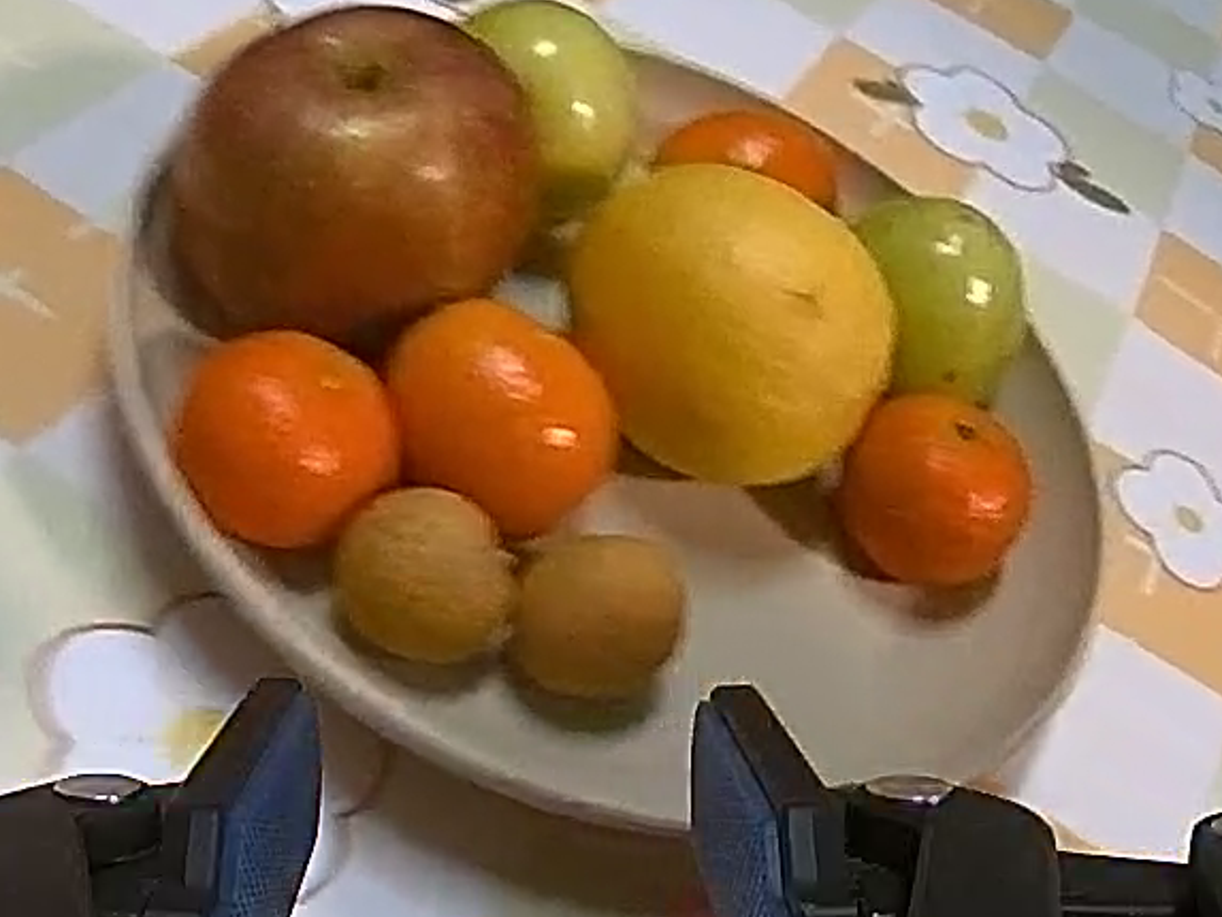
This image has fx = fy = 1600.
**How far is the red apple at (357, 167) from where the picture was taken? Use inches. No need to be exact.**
Approximately 10in.

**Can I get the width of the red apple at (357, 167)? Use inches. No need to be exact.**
I'd put it at 3in.

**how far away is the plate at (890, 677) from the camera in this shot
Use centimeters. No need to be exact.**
29cm or so.

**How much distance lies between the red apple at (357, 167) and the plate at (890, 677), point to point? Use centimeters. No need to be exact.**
It comes to 13cm.

